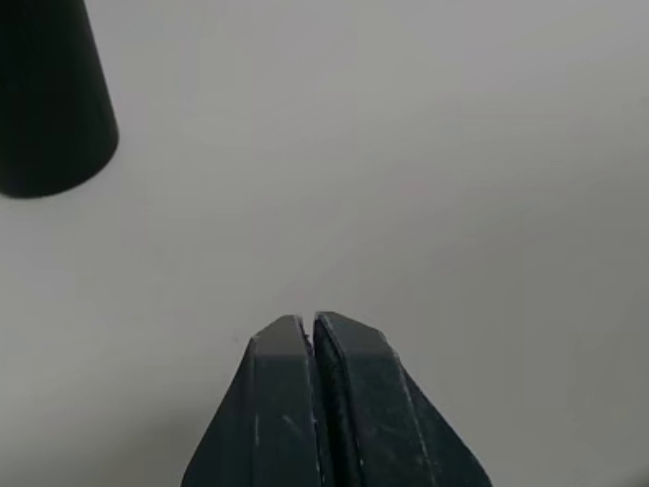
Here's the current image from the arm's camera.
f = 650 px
What's the distance from my viewpoint to the point at column 436, row 453? Close to 6.8 cm.
How far is it from the point at column 256, row 346 over to the point at column 436, row 453? Roughly 2.6 cm.
In terms of depth, which comes first from the camera: the point at column 256, row 346 or the point at column 166, row 263? Looks like the point at column 256, row 346.
Report the point-to-point distance between the point at column 354, row 432 and the point at column 359, row 382. About 0.7 cm.
In terms of distance to the camera, which is greater: the point at column 90, row 43 or the point at column 359, row 382? the point at column 90, row 43
What's the distance from my viewpoint to the point at column 354, row 432? That's 6.7 cm.
